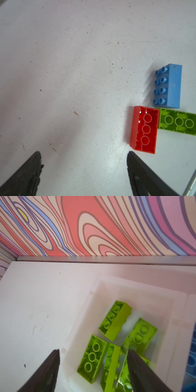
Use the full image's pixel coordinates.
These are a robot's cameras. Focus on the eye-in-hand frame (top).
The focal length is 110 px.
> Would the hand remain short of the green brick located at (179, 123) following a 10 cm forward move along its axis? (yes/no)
No
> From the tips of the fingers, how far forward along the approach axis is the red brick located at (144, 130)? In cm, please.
7.1 cm
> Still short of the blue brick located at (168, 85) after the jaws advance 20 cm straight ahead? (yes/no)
No
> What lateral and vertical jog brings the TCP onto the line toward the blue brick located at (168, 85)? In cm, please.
Right 13.0 cm; up 2.6 cm
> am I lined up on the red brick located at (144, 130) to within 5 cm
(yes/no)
No
